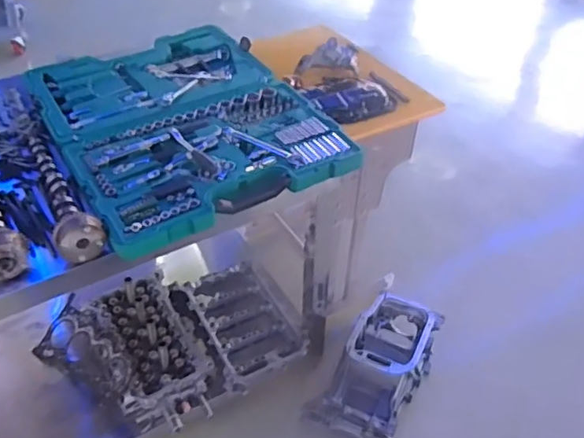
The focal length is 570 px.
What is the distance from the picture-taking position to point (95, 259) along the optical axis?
104.7 cm

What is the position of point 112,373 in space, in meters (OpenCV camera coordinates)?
(-0.473, 0.407, 1.503)

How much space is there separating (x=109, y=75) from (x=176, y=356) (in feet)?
2.45

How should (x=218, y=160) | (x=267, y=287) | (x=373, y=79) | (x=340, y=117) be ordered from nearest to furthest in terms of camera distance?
(x=218, y=160), (x=340, y=117), (x=373, y=79), (x=267, y=287)

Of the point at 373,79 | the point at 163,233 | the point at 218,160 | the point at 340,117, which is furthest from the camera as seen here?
the point at 373,79

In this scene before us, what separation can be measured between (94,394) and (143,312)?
0.24m

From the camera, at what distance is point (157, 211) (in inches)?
42.07

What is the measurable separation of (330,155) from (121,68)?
64.8 cm

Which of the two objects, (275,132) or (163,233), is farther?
(275,132)

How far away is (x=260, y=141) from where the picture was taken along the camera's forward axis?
3.997ft

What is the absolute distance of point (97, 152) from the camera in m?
1.21

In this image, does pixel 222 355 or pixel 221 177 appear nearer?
pixel 221 177

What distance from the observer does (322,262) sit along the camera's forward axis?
61.25 inches

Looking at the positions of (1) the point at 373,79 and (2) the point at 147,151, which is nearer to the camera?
(2) the point at 147,151

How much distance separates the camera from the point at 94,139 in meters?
1.24

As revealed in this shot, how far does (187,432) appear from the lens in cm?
146.8

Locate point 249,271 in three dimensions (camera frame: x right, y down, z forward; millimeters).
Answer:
(-138, 169, 1835)

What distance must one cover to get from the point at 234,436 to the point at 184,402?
163 mm

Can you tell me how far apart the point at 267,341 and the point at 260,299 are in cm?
15.3

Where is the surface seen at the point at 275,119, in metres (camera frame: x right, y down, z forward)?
(-0.036, -0.222, 1.280)

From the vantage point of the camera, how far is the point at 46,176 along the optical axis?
115.1 centimetres

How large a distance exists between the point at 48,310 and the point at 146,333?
41.0 cm

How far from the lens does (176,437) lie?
146.7 cm
